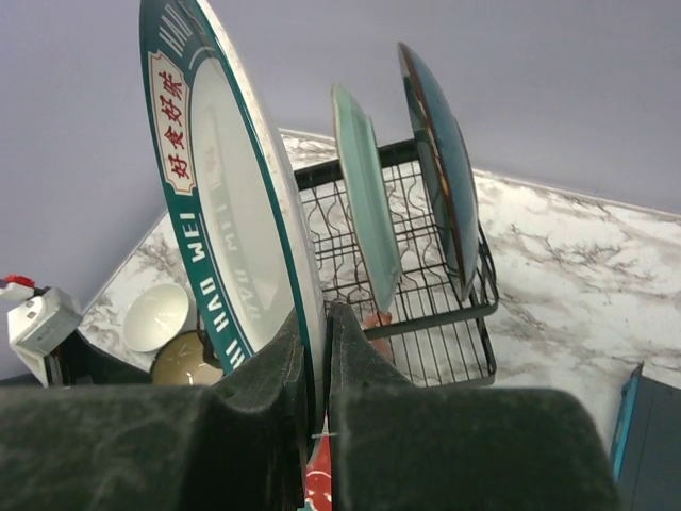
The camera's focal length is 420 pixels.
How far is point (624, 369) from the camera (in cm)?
50.7
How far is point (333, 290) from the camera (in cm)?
66.3
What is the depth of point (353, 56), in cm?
66.5
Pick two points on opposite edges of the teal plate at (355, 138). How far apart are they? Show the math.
Physical span ≈ 17.1 cm
Opposite edges: (344, 88), (390, 306)
Apparent span = sqrt((390 - 344)^2 + (306 - 88)^2) = 223 px
